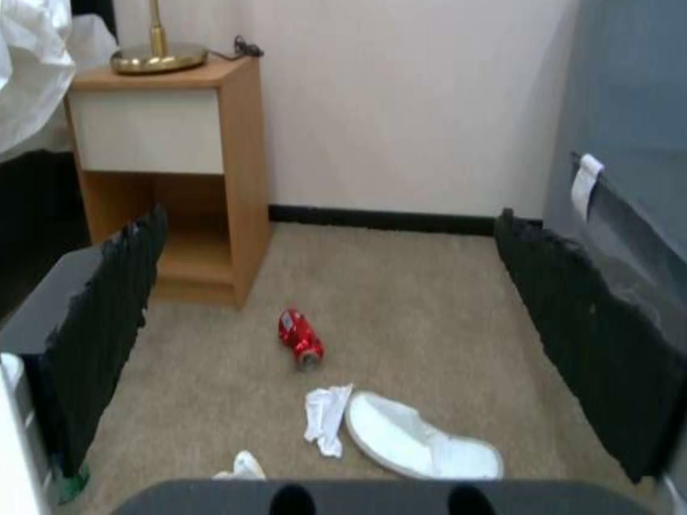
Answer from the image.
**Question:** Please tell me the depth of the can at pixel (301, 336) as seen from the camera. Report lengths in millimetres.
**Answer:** Approximately 869 mm.

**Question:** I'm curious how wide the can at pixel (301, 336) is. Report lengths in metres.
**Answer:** I'd put it at 0.074 m.

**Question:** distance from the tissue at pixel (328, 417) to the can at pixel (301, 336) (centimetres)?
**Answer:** Estimated: 15.8 cm.

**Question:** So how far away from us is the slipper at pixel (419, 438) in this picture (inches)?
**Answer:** Somewhere near 26.7 in.

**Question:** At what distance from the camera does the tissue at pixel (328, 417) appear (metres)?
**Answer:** Estimated at 0.748 m.

